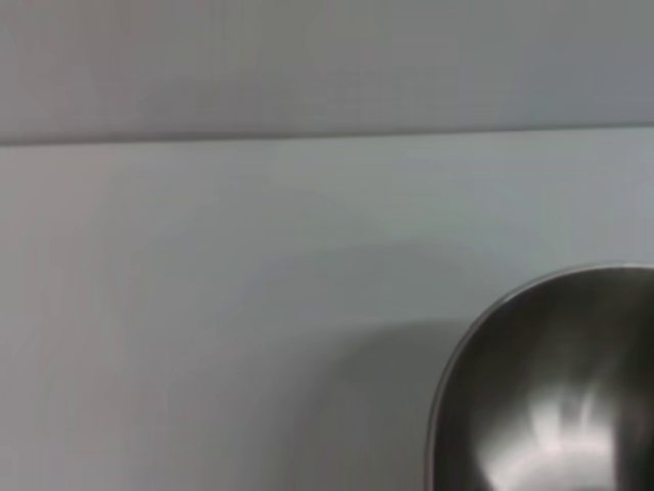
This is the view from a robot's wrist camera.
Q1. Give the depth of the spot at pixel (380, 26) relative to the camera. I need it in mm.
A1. ~421 millimeters.

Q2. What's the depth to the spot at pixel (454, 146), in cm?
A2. ~50.0 centimeters.

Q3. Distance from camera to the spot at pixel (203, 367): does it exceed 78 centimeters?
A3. No.

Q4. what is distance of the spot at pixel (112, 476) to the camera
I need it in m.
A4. ~0.327 meters.

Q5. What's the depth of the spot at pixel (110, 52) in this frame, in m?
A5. ~0.423 meters.

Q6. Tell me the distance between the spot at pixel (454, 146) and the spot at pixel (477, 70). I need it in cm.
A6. ~6.6 centimeters.

